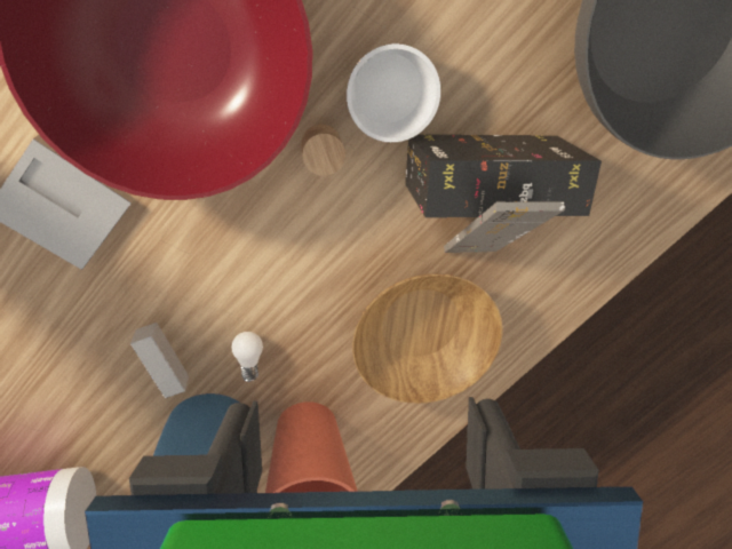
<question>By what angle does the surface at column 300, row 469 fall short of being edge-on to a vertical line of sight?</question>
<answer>roughly 7 deg</answer>
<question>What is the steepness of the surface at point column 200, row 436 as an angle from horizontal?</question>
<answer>roughly 88 deg</answer>
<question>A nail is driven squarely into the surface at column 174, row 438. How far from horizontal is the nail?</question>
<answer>roughly 3 deg</answer>
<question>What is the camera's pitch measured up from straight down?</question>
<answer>roughly 28 deg</answer>
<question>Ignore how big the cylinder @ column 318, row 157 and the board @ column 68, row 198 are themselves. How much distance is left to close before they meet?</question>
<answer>roughly 12.3 centimetres</answer>
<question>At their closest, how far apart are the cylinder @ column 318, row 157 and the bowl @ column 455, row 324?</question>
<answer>roughly 9.8 centimetres</answer>
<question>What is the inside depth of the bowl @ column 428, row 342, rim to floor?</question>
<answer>roughly 2.8 centimetres</answer>
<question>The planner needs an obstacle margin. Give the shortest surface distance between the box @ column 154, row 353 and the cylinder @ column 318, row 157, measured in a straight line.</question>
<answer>roughly 17.7 centimetres</answer>
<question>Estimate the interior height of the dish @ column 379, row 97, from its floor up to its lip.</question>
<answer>roughly 2.2 centimetres</answer>
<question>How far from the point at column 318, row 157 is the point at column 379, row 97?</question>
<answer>roughly 6.0 centimetres</answer>
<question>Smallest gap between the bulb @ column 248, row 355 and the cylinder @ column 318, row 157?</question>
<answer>roughly 14.5 centimetres</answer>
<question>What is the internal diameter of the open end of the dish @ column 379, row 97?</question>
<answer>roughly 5.6 centimetres</answer>
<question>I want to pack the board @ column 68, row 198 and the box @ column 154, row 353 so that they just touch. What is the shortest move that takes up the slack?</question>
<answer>roughly 6.4 centimetres</answer>
